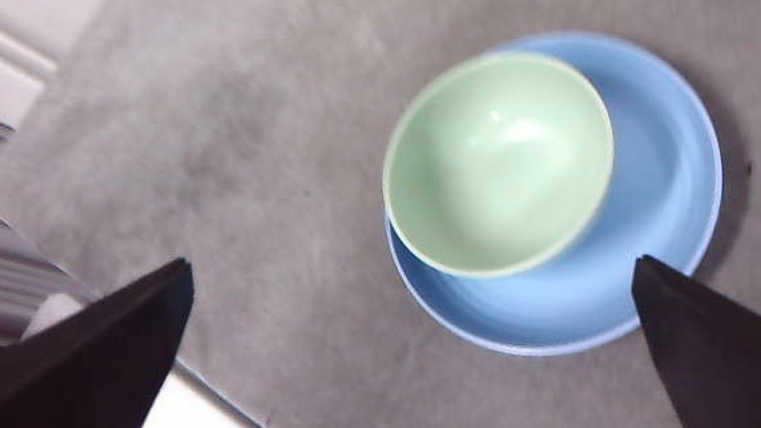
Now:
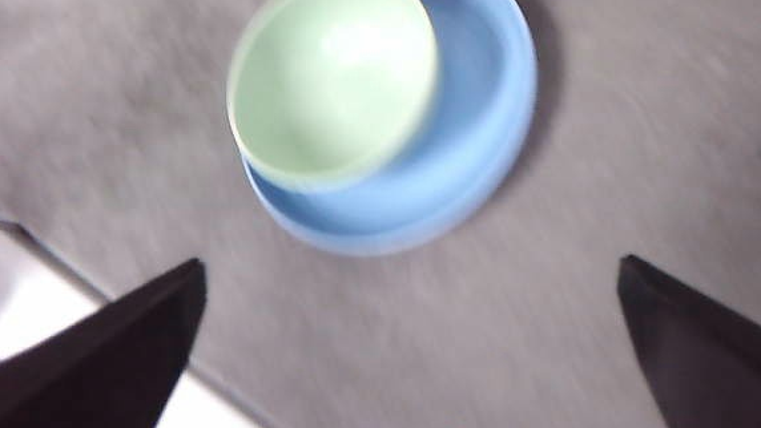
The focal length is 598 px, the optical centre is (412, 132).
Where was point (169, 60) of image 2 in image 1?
[224, 133]
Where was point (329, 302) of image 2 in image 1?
[360, 333]
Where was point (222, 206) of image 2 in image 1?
[266, 255]
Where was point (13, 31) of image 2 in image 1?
[93, 121]
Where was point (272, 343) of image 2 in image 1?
[307, 377]
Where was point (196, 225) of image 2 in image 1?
[242, 273]
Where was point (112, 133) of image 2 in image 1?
[172, 199]
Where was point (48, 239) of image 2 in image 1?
hidden
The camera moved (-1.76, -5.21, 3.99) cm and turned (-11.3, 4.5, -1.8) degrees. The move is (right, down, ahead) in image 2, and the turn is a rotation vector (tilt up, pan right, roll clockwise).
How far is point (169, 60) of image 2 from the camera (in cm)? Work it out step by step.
In image 1: (224, 133)
Lens distortion: small
Corrected for the turn = (224, 133) rotated by (11.3, -4.5, 1.8) degrees = (168, 5)
Parallax in y = 5 - 60 = -55 px
Pixels from centre = 5 - 132 = -127 px
Depth = (focal length * move down - pixels from centre * move ahead) / parallax = (598 * (-5.21) - (-127) * 3.99) / (-55) = (-3115.58 - (-506.73)) / (-55) = -2608.85 / (-55) = 47.4 cm
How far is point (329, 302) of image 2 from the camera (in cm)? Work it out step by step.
In image 1: (360, 333)
Lens distortion: small
Corrected for the turn = (360, 333) rotated by (11.3, -4.5, 1.8) degrees = (311, 207)
Parallax in y = 207 - 302 = -95 px
Pixels from centre = 207 - 132 = 75 px
Depth = (focal length * move down - pixels from centre * move ahead) / parallax = (598 * (-5.21) - 75 * 3.99) / (-95) = (-3115.58 - 299.25) / (-95) = -3414.83 / (-95) = 35.9 cm
